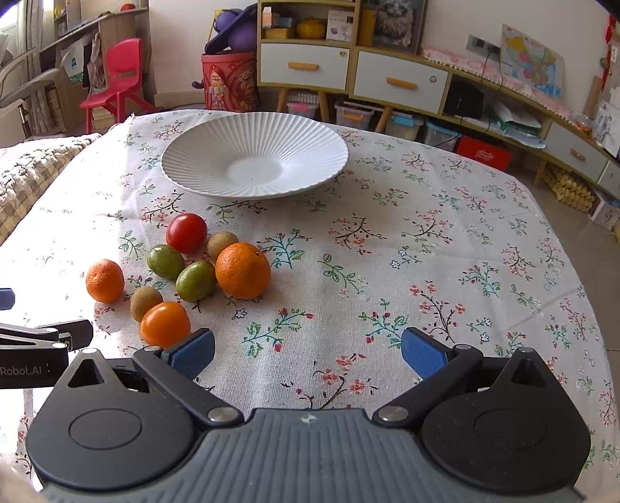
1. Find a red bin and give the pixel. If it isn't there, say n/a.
column 229, row 81
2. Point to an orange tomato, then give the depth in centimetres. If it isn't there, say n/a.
column 166, row 324, 17.1 cm
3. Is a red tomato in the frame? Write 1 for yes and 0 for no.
1
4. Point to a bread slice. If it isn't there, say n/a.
n/a
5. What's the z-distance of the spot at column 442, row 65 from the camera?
84.4 cm
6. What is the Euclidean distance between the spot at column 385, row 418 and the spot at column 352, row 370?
13.7 cm
